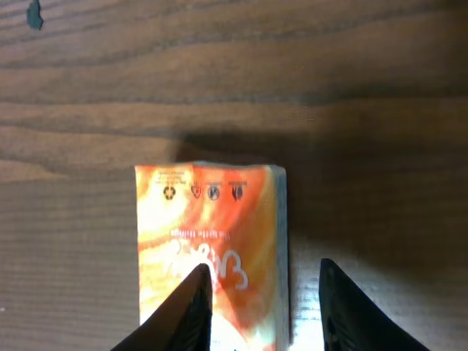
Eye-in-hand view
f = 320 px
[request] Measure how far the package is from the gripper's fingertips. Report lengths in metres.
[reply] 0.029 m
